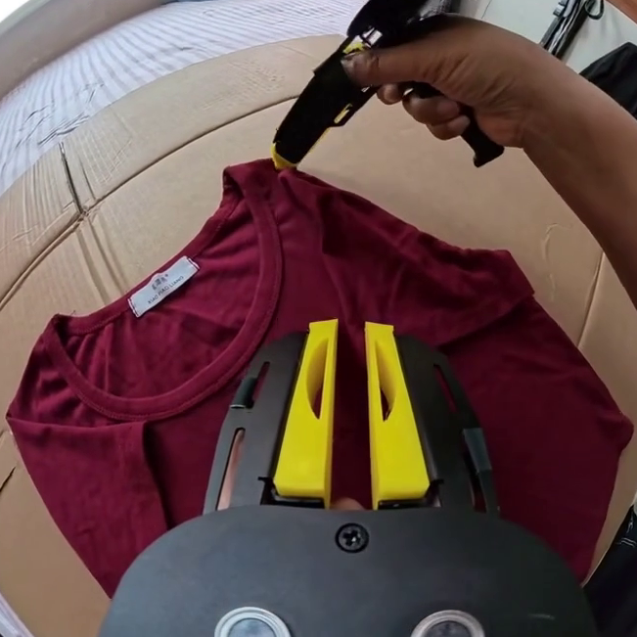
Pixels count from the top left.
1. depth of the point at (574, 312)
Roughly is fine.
about 26cm
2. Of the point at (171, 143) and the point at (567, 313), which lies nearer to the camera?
the point at (567, 313)
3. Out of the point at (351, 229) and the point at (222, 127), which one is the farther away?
the point at (222, 127)
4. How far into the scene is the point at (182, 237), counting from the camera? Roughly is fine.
about 26cm
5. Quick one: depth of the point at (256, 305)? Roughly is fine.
about 23cm
